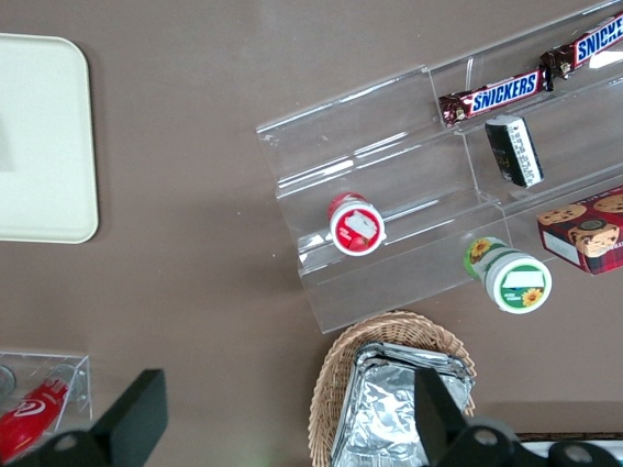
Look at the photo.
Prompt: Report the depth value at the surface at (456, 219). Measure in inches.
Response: 21.5 inches.

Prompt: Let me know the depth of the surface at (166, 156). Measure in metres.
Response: 0.570 metres.

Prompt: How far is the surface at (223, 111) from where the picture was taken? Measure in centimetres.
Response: 55.4 centimetres.

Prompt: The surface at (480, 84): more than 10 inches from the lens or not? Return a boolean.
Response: True

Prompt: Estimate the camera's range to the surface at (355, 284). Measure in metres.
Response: 0.498 metres.

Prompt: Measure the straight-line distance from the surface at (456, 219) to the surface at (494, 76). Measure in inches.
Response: 7.4 inches.

